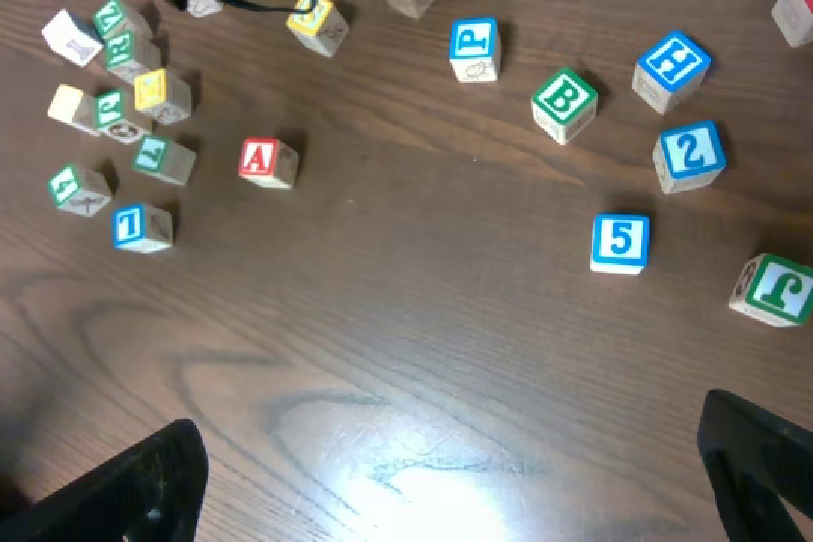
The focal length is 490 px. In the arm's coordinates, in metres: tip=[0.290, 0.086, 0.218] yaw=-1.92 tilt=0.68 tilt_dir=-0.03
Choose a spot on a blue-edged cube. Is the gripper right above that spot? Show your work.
Blue-edged cube: at (622, 231)
Where the gripper would land: (526, 396)
Error right in the picture: about 0.060 m
Error up in the picture: about 0.093 m
Picture right, in the arm's axes = (cos(yaw), sin(yaw)) = (cos(-1.92), sin(-1.92)) = (-0.342, -0.940)
Picture up, in the arm's axes = (-sin(yaw), cos(yaw)) = (0.940, -0.342)
Move = error right * picture right + error up * picture up = 0.060 * (-0.342, -0.940) + 0.093 * (0.940, -0.342) = (0.067, -0.088) m
Goal = tip + move = (0.290, 0.086) + (0.067, -0.088) = (0.357, -0.002) m
Length of the move = sqrt(0.067^2 + (-0.088)^2) = 0.111 m
Lined up (within 0.02 m)? 0.111 >= 0.02, so no
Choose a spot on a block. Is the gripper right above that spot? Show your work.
Block: at (779, 285)
Where the gripper would land: (526, 396)
Error right in the picture: about 0.136 m
Error up in the picture: about 0.059 m
Picture right, in the arm's axes = (cos(yaw), sin(yaw)) = (cos(-1.92), sin(-1.92)) = (-0.342, -0.940)
Picture up, in the arm's axes = (-sin(yaw), cos(yaw)) = (0.940, -0.342)
Move = error right * picture right + error up * picture up = 0.136 * (-0.342, -0.940) + 0.059 * (0.940, -0.342) = (0.009, -0.148) m
Goal = tip + move = (0.290, 0.086) + (0.009, -0.148) = (0.299, -0.062) m
Length of the move = sqrt(0.009^2 + (-0.148)^2) = 0.148 m
Lined up (within 0.02 m)? 0.148 >= 0.02, so no
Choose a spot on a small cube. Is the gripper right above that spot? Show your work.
Small cube: at (565, 98)
Where the gripper would land: (526, 396)
Error right in the picture: about 0.033 m
Error up in the picture: about 0.179 m
Picture right, in the arm's axes = (cos(yaw), sin(yaw)) = (cos(-1.92), sin(-1.92)) = (-0.342, -0.940)
Picture up, in the arm's axes = (-sin(yaw), cos(yaw)) = (0.940, -0.342)
Move = error right * picture right + error up * picture up = 0.033 * (-0.342, -0.940) + 0.179 * (0.940, -0.342) = (0.157, -0.092) m
Goal = tip + move = (0.290, 0.086) + (0.157, -0.092) = (0.447, -0.006) m
Length of the move = sqrt(0.157^2 + (-0.092)^2) = 0.182 m
Lined up (within 0.02 m)? 0.182 >= 0.02, so no
